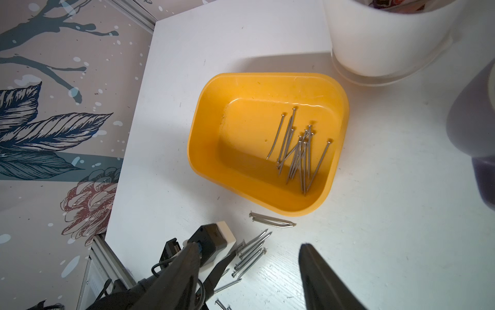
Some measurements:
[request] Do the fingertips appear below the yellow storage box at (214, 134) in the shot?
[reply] yes
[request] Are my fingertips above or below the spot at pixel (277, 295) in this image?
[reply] above
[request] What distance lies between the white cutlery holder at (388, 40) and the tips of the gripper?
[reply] 19.7 centimetres
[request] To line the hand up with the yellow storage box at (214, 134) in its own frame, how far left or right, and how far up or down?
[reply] 7.0 centimetres to the left / 3.8 centimetres down
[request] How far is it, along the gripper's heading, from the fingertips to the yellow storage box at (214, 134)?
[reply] 26.7 centimetres
